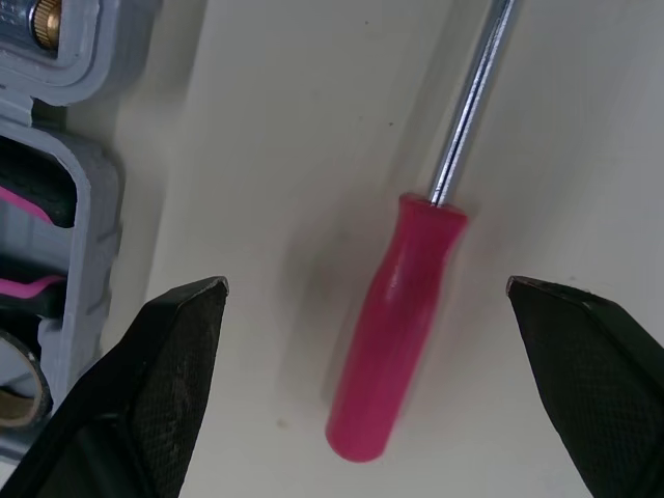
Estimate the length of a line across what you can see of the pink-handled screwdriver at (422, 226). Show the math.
Actual size ~ 1.6 cm
Opposite edges: (399, 218), (457, 238)
Size in the image = sqrt((457 - 399)**2 + (238 - 218)**2) = 61 px
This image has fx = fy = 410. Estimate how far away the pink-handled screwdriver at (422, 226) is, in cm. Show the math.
Distance from the camera = focal length * actual size / size in the image = 410 * 1.6 / 61 = 10.8 cm
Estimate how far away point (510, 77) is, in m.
0.103
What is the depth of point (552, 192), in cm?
11.1
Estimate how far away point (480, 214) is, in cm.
11.5
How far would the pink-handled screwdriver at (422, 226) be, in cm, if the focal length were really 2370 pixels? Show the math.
Distance from the camera = focal length * actual size / size in the image = 2370 * 1.6 / 61 = 62.2 cm
